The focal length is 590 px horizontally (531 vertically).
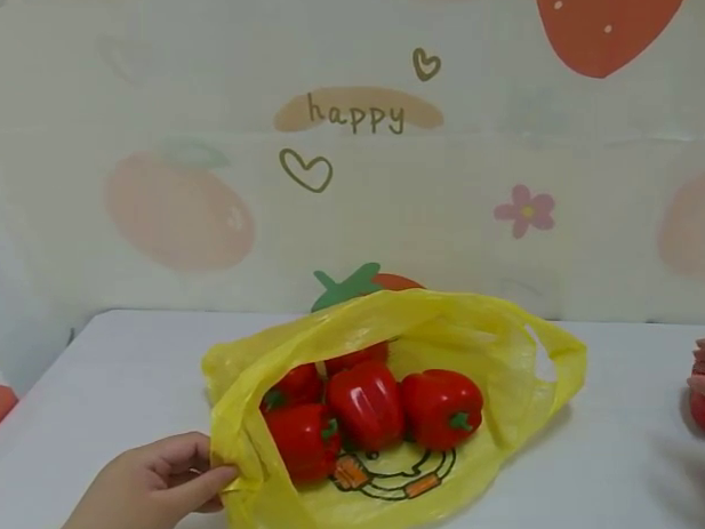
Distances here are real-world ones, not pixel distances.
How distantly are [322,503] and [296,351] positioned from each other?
6.11 inches

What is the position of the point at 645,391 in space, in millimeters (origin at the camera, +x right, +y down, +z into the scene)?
(320, 156, 591)

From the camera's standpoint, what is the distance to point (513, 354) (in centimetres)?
56.5

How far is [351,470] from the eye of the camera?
547 millimetres

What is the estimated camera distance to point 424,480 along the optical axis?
1.727ft

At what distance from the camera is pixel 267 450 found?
0.474 metres

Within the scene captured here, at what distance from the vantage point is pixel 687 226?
61.0 cm

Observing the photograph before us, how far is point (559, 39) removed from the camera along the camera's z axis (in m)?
0.526

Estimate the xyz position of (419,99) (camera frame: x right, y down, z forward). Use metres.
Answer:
(0.065, -0.175, 0.575)

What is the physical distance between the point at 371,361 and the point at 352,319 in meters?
0.085

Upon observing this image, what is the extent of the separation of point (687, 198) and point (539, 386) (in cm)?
28.3

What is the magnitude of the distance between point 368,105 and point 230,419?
339 millimetres

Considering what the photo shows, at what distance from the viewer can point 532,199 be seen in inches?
24.88

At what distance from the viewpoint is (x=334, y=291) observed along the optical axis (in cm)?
73.8

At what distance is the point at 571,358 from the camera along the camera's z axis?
0.549 metres

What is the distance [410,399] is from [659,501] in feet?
0.827

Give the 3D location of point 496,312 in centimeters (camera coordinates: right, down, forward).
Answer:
(14.4, 5.3, 57.9)

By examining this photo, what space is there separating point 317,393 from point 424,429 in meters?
0.121
